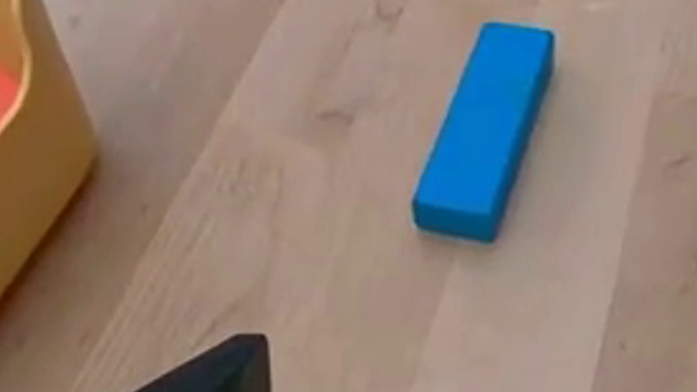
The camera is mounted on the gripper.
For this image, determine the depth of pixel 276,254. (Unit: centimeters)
The camera is separated from pixel 276,254 by 25.1 cm.
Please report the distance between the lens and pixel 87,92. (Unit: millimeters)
The estimated depth of pixel 87,92 from the camera is 308 mm.
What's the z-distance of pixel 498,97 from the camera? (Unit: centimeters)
Pixel 498,97 lies at roughly 25.2 cm from the camera.
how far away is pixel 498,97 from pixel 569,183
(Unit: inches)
The actual distance between pixel 569,183 and pixel 498,97 is close to 1.3 in.
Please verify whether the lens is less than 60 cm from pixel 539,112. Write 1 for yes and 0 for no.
1
